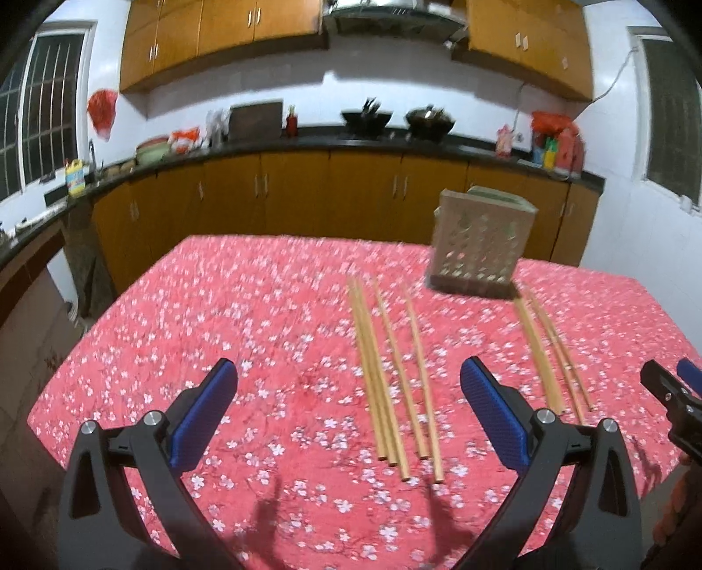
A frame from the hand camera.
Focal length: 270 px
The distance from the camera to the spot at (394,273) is 0.405 meters.
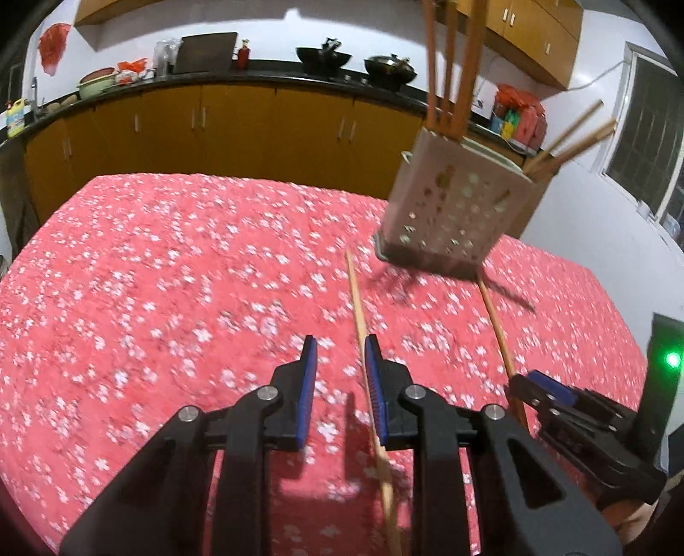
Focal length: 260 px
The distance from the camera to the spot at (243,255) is 0.235 meters.
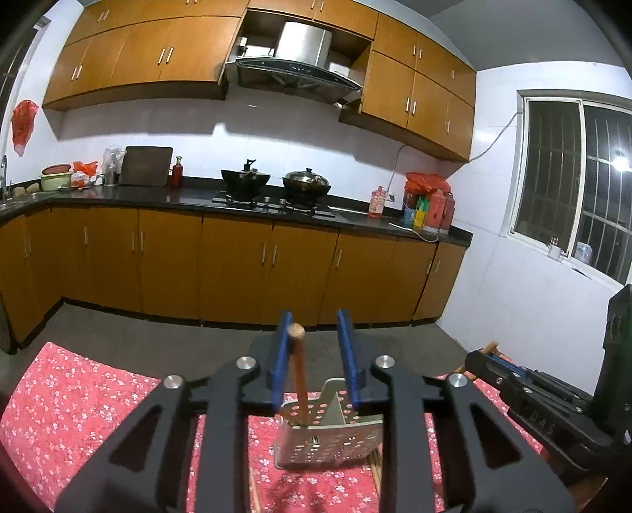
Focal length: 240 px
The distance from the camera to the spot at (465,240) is 1.728 meters.
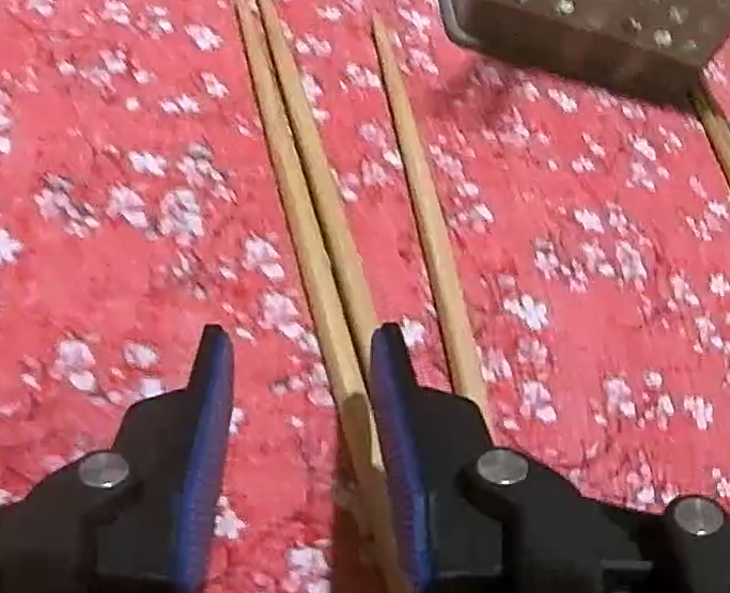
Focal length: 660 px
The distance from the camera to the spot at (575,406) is 0.174 meters.
